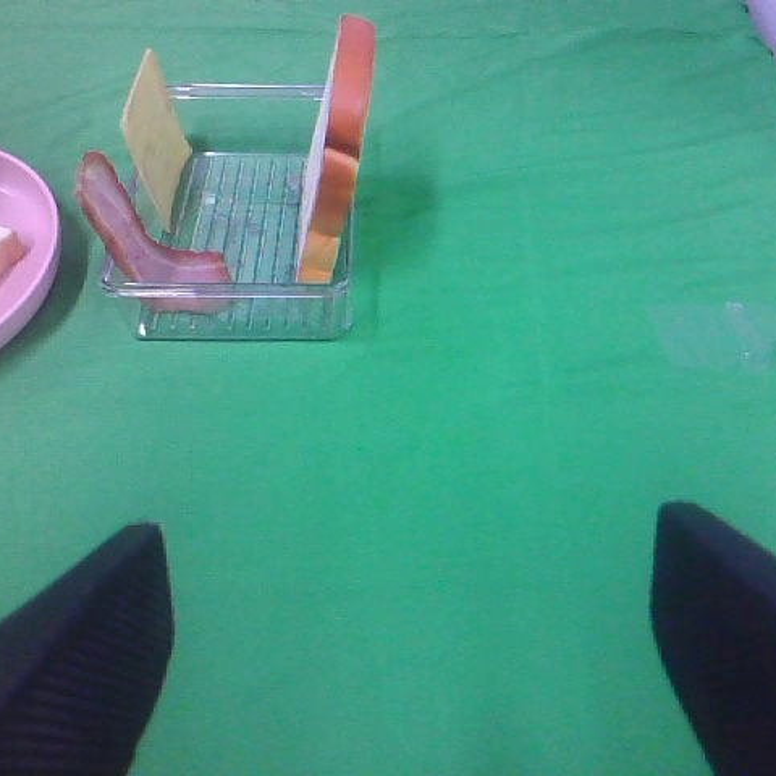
1. Is the bacon strip near x=126, y=219 to the gripper's left or to its right?
[A] right
[B] left
[B]
